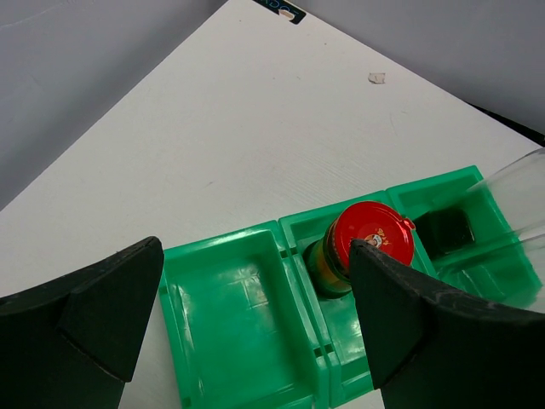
The point at (250,66) appears at a camera distance of 48.7 centimetres.
The point at (193,362) lies at a distance from the point at (543,249) of about 36.0 centimetres.
The point at (453,312) has a depth from the camera of 6.8 centimetres.
In this image, the depth of the point at (254,175) is roughly 42.4 centimetres.
In this photo, of the point at (193,362) and the point at (174,31), the one closer to the camera is the point at (193,362).
